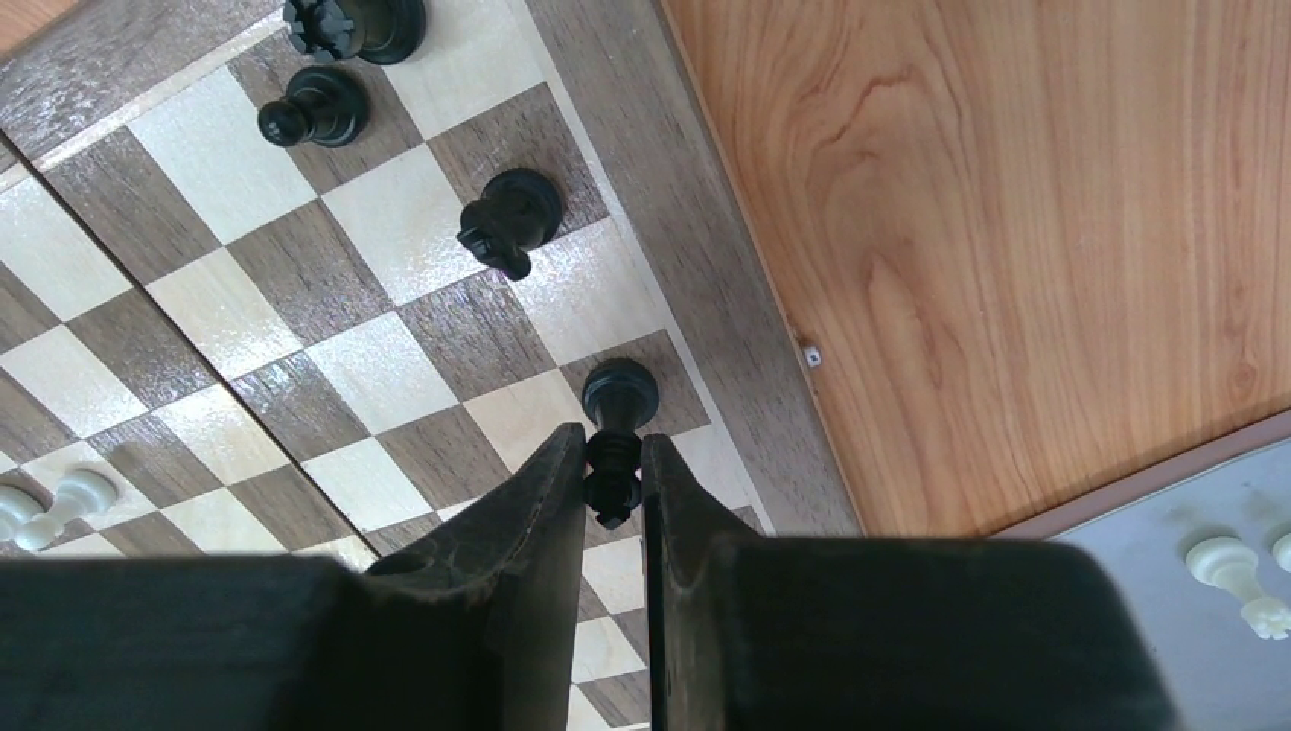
(1) Any idea how wide the small black pawn at (320, 113) is?
Solution: About 2.2 cm
(2) How far is the small black pawn at (320, 113) from me, looking through this camera?
Solution: About 12.7 cm
